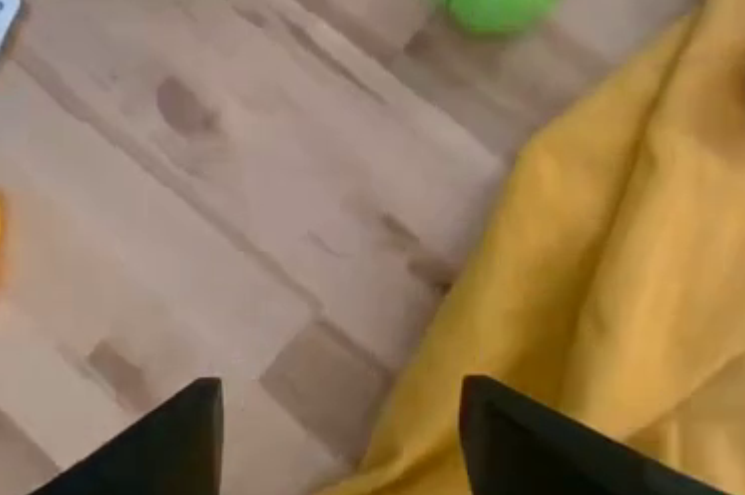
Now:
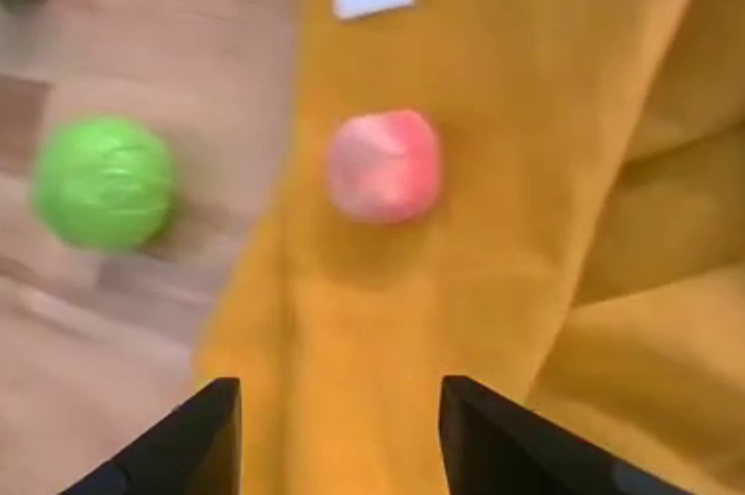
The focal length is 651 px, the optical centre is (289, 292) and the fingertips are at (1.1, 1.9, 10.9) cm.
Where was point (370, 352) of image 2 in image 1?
[705, 214]
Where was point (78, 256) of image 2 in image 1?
[393, 12]
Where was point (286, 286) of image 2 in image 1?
[646, 128]
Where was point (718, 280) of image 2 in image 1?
out of view
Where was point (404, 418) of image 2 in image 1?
[709, 277]
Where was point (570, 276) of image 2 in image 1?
out of view
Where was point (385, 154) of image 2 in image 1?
out of view
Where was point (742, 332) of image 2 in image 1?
out of view
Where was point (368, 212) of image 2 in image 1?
out of view
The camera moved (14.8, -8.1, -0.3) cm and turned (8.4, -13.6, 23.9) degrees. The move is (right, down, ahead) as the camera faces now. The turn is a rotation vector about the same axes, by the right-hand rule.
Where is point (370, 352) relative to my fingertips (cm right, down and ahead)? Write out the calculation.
In image 1: (705, 214)
Lens distortion: small
Corrected for the turn = (705, 214) rotated by (-8.4, 13.6, -23.9) degrees = (880, 78)
Shift in x = 880 - 370 = 510 px
Pixels from centre = 880 - 289 = 591 px
Depth = (focal length * move right - pixels from centre * move ahead) / shift = (651 * 14.8 - 591 * (-0.3)) / 510 = (9634.8 - (-177.3)) / 510 = 9812.1 / 510 = 19.2 cm
Right of the camera = (x - centre x) * depth / focal length = (370 - 289) * 19.2 / 651 = 2.4 cm
Down from the camera = (y - centre y) * depth / focal length = (352 - 292) * 19.2 / 651 = 1.8 cm
Offset = (right, down, depth) - fingertips = (2.4, 1.8, 19.2) - (1.1, 1.9, 10.9) = (1.3, -0.1, 8.3) cm
Is that point where the fingertips would close? no
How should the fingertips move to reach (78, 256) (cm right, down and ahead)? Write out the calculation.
In image 1: (393, 12)
Lens distortion: small
Corrected for the turn = (393, 12) rotated by (-8.4, 13.6, -23.9) degrees = (440, 58)
Shift in x = 440 - 78 = 362 px
Pixels from centre = 440 - 289 = 151 px
Depth = (focal length * move right - pixels from centre * move ahead) / shift = (651 * 14.8 - 151 * (-0.3)) / 362 = (9634.8 - (-45.3)) / 362 = 9680.1 / 362 = 26.7 cm
Right of the camera = (x - centre x) * depth / focal length = (78 - 289) * 26.7 / 651 = -8.7 cm
Down from the camera = (y - centre y) * depth / focal length = (256 - 292) * 26.7 / 651 = -1.5 cm
Offset = (right, down, depth) - fingertips = (-8.7, -1.5, 26.7) - (1.1, 1.9, 10.9) = (-9.8, -3.4, 15.8) cm
Is that point where the fingertips would close? no
